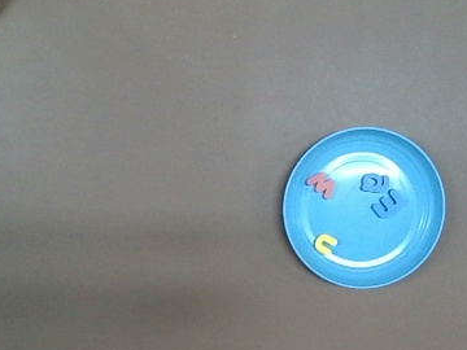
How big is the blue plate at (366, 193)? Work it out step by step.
Actual size ≈ 19.7 cm
Opposite edges: (283, 207), (445, 207)
Apparent size = 445 − 283 = 162 px
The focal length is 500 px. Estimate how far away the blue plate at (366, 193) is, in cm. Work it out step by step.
Distance from the camera = focal length × actual size / apparent size = 500 × 19.7 / 162 = 60.8 cm
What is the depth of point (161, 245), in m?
0.64
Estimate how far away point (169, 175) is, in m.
0.62
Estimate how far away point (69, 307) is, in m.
0.64
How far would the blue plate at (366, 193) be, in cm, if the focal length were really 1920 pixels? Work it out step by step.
Distance from the camera = focal length × actual size / apparent size = 1920 × 19.7 / 162 = 233.5 cm
